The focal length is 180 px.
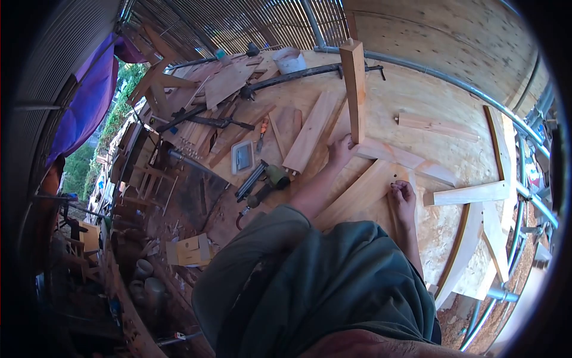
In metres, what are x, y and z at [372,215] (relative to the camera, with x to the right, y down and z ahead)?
(0.308, 0.149, 0.567)

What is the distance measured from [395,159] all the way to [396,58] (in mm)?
566

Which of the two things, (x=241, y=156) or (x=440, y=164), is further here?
(x=241, y=156)

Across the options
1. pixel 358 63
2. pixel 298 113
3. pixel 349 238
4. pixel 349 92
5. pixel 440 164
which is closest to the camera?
pixel 349 238

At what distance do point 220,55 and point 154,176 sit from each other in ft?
6.09

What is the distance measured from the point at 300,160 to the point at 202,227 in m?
1.54

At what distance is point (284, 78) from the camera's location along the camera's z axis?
84.5 cm

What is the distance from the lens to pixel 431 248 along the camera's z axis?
17.03 inches

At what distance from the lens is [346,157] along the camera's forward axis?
59.9cm

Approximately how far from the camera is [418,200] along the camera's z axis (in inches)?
20.14

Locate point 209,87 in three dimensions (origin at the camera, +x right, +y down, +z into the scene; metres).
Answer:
(-0.456, -0.523, 0.985)

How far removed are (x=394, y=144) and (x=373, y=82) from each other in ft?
1.13

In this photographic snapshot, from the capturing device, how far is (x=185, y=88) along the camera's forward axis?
142.1 centimetres

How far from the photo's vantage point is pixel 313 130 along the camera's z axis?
715mm

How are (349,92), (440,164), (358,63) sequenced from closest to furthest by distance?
(358,63), (349,92), (440,164)

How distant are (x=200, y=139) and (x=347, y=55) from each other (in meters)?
0.88

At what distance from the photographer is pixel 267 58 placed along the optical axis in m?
1.10

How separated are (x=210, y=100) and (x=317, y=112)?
1.877 ft

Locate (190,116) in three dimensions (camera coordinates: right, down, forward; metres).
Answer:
(-0.573, -0.343, 0.993)

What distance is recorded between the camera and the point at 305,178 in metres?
0.70

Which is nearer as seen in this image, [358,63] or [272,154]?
[358,63]

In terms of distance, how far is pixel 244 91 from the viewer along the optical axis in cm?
88.7
